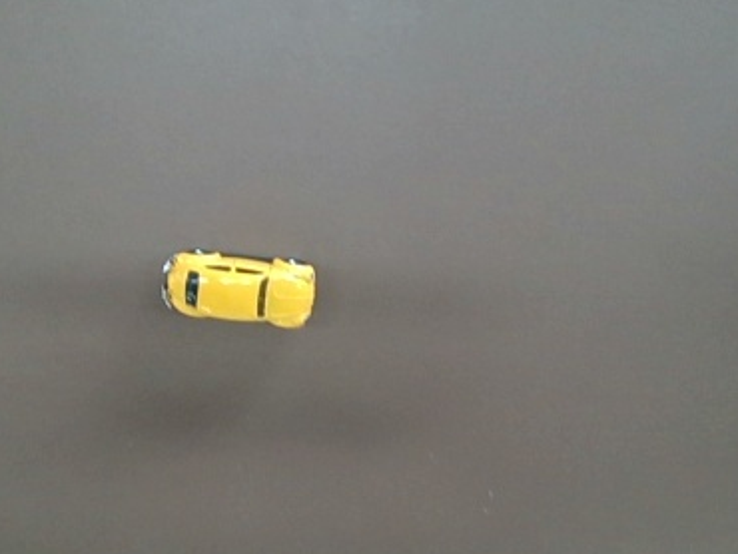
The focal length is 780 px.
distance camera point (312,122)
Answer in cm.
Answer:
54.3 cm.
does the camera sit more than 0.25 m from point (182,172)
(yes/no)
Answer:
yes
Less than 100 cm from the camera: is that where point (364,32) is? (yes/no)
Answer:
yes
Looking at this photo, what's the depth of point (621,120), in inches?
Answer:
22.4 in.
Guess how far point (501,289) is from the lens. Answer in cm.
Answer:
The depth is 58.7 cm.
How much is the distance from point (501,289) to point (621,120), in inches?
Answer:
Just about 5.7 in.
